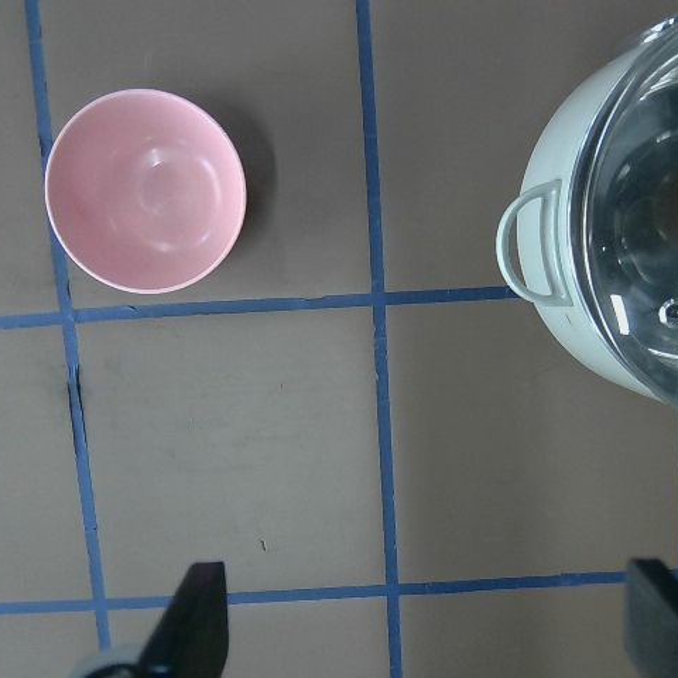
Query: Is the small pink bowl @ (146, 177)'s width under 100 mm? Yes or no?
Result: No
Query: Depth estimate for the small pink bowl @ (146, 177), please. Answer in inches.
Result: Around 18.8 in
